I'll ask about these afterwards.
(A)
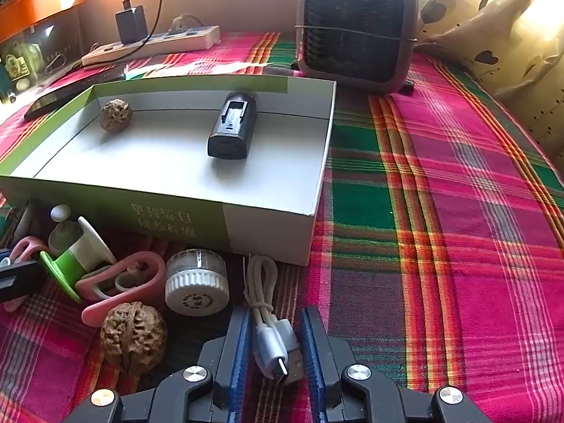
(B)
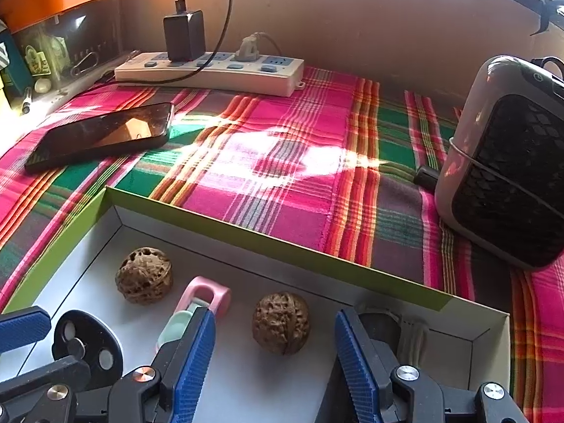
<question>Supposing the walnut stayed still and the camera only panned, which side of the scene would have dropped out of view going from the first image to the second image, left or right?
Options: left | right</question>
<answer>right</answer>
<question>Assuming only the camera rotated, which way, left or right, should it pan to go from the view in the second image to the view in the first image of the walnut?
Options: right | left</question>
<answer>right</answer>
